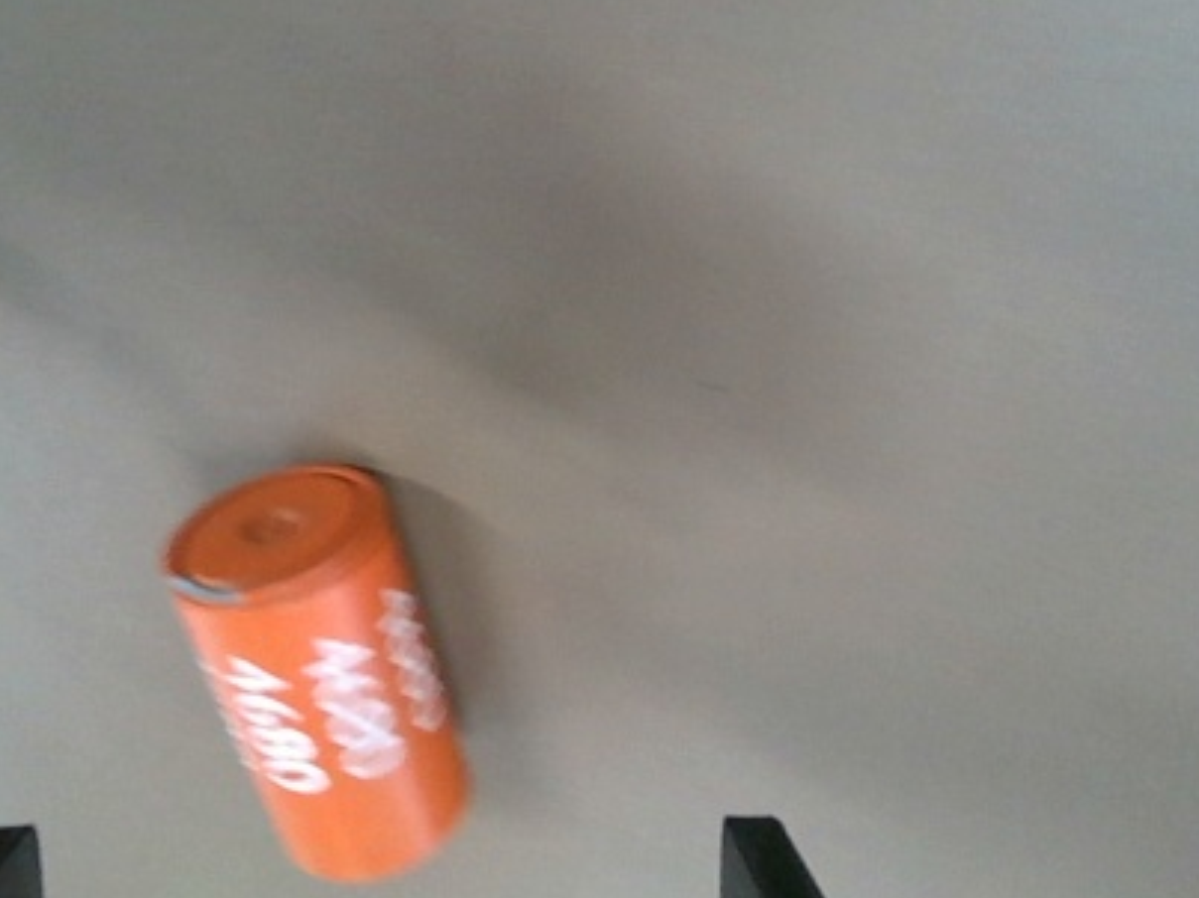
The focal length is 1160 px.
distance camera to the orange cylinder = 8.8 inches.
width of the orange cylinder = 1.8 inches.
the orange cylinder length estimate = 3.6 inches.
